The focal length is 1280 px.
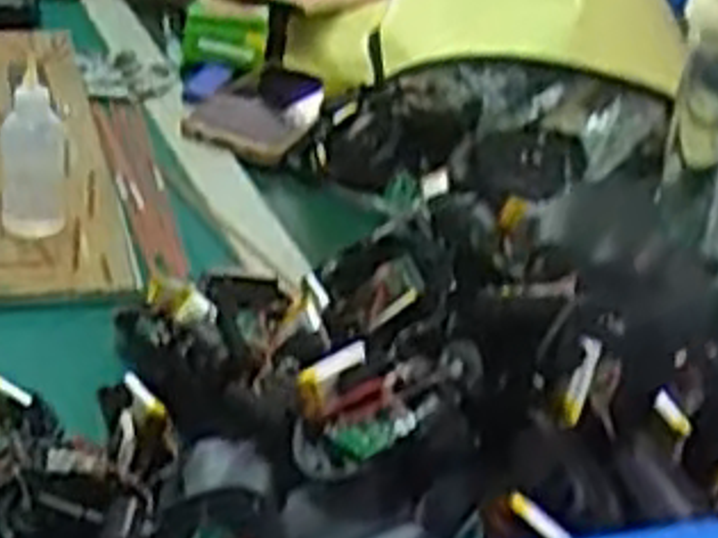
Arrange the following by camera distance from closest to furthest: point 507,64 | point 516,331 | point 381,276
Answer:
point 516,331
point 381,276
point 507,64

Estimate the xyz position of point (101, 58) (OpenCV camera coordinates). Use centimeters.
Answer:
(-20.2, -16.6, 99.3)

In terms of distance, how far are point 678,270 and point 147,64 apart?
548 millimetres

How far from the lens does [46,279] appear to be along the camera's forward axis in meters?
0.691

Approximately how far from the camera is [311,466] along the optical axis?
480 mm

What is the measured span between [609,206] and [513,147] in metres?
0.322

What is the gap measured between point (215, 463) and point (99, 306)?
18.6cm

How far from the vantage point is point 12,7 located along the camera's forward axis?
1.038 metres

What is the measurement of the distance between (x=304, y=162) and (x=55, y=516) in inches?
16.70

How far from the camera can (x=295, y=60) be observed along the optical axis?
109.8 cm

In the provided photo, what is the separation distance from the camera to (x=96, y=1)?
3.779 feet

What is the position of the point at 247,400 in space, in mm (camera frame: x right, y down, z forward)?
(-44, 52, 508)

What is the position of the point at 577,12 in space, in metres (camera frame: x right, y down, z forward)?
(0.156, -0.185, 0.946)

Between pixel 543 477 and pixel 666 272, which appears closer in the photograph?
pixel 543 477

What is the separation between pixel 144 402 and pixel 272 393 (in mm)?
73

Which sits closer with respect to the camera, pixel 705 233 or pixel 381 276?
pixel 381 276

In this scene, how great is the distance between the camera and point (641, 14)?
3.428 ft

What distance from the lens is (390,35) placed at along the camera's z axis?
39.43 inches

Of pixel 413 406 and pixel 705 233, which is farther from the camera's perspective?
pixel 705 233

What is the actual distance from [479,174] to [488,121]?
74 millimetres

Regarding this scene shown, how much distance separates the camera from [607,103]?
3.075 feet

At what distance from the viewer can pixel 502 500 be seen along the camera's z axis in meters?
0.456

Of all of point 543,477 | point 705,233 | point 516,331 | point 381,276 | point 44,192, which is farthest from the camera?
point 705,233
